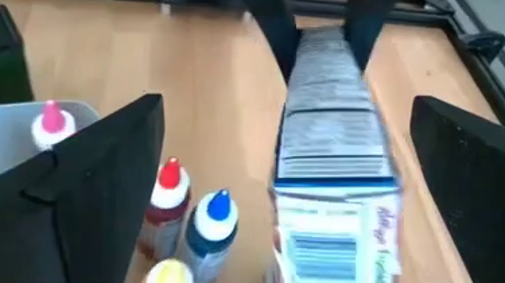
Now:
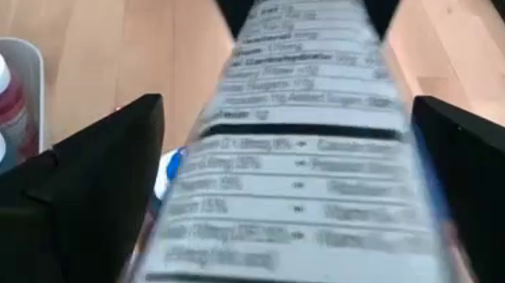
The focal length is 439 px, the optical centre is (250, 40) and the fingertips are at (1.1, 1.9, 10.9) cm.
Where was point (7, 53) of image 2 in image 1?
[76, 114]
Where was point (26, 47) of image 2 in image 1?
[88, 110]
